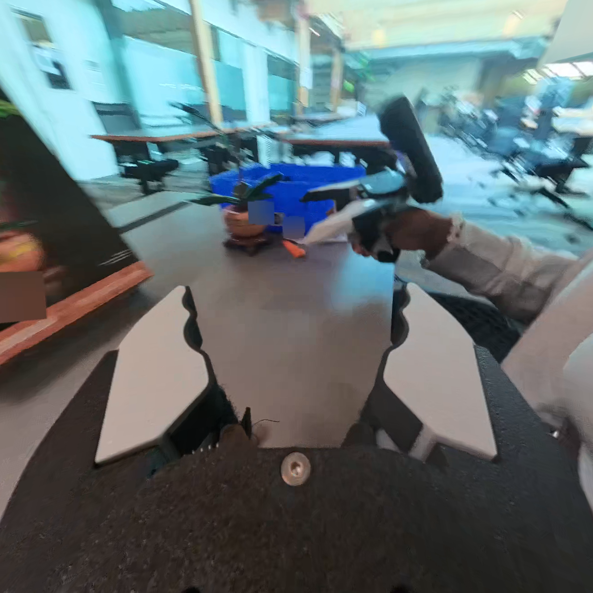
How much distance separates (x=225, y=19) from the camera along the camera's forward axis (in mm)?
4989

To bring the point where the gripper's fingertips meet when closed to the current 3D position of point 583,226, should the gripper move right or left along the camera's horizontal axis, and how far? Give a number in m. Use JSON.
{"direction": "right", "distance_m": 2.618}

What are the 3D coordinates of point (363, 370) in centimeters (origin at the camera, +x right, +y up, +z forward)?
(6.6, -7.3, 24.7)

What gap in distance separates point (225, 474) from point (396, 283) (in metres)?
0.37

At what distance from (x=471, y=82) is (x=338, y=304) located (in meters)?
6.65

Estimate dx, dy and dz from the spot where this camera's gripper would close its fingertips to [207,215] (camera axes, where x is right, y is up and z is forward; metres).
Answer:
(-0.228, 0.200, 0.495)

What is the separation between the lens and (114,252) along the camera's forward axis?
30.5 cm

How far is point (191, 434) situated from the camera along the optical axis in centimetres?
6.7

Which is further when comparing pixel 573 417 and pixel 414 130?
pixel 414 130

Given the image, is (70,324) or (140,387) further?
(70,324)

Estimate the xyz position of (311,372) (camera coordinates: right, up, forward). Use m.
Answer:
(0.015, -0.075, 0.246)

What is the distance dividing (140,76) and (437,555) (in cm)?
624.3

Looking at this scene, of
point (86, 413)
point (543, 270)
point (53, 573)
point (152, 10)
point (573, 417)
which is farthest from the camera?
point (152, 10)

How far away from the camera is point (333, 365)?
0.25 m

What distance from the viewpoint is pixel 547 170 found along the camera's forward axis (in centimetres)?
238.0

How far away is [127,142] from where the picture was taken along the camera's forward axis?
2.12m

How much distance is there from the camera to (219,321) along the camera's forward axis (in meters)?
0.31

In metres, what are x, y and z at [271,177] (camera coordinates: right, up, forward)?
(-0.040, 0.189, 0.393)

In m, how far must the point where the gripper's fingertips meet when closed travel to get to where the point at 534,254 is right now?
0.34

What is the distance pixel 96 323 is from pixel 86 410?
1.029ft

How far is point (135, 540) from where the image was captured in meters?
0.04

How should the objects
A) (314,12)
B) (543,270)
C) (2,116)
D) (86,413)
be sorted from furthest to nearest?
1. (314,12)
2. (543,270)
3. (2,116)
4. (86,413)

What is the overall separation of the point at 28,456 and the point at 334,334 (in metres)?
0.28

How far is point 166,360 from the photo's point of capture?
79 millimetres

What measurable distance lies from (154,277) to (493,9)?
7.21 meters

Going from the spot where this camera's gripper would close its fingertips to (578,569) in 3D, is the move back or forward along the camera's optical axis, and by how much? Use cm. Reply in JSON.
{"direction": "back", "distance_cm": 10.4}
